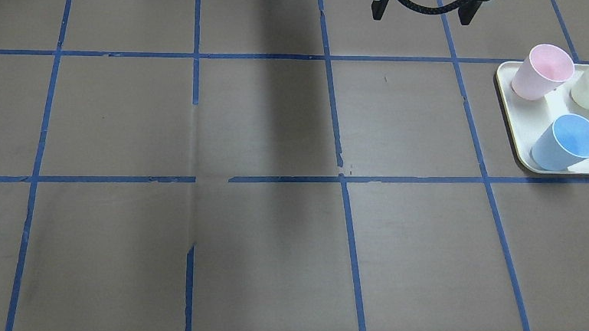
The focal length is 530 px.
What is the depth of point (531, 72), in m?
0.903
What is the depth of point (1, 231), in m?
0.799
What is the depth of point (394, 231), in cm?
82.8
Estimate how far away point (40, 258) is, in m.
0.778
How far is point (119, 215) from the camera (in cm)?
81.9
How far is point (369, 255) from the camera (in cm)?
80.3
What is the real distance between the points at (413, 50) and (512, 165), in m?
0.261
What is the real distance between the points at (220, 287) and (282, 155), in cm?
23.0
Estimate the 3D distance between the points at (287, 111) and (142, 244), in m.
0.324
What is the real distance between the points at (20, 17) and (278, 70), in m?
0.489
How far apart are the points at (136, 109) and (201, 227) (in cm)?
23.3
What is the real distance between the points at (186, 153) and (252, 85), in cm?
17.3
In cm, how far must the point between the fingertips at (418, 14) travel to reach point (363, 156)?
37.8
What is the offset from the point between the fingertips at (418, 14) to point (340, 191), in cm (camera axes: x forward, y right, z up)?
29.8, -2.4, -23.7
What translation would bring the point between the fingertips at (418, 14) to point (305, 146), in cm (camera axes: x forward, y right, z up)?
33.5, -7.4, -16.7
